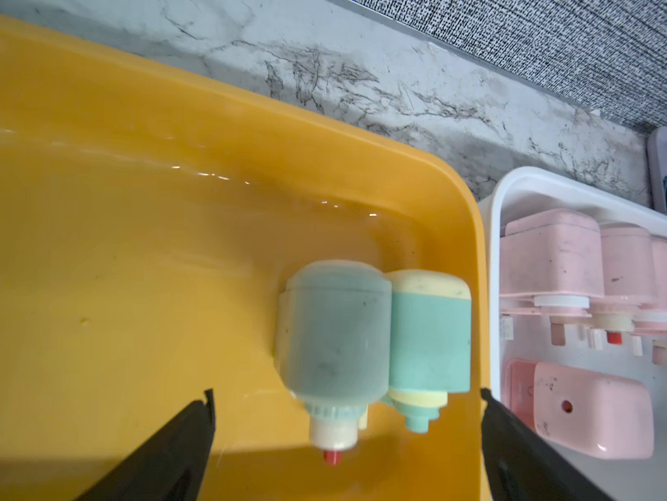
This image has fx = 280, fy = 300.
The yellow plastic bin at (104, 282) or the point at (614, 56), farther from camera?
The point at (614, 56) is farther.
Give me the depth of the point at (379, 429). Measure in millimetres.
The point at (379, 429) sits about 213 millimetres away.
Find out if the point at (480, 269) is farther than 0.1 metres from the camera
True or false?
true
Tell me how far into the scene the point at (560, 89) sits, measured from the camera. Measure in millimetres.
Looks like 377 millimetres.
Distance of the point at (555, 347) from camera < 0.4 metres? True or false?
true
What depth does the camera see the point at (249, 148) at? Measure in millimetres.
About 188 millimetres from the camera.
